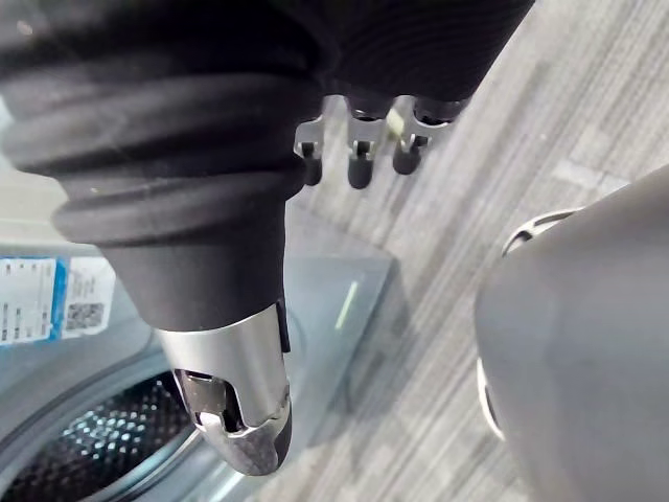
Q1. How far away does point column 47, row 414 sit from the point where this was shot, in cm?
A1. 25.0

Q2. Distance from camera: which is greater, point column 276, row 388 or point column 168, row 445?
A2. point column 168, row 445

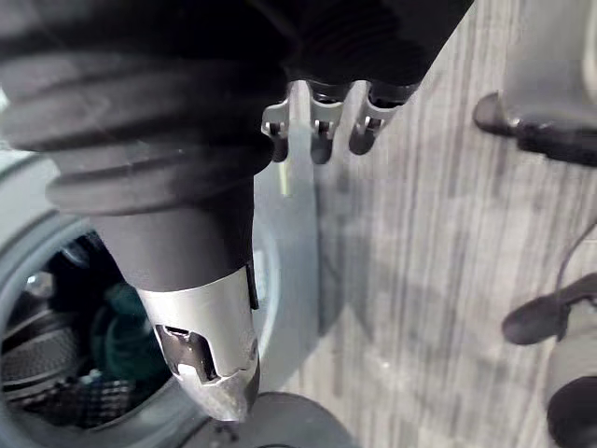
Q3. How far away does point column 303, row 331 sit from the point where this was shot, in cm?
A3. 69.3

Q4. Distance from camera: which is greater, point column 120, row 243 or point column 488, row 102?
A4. point column 488, row 102

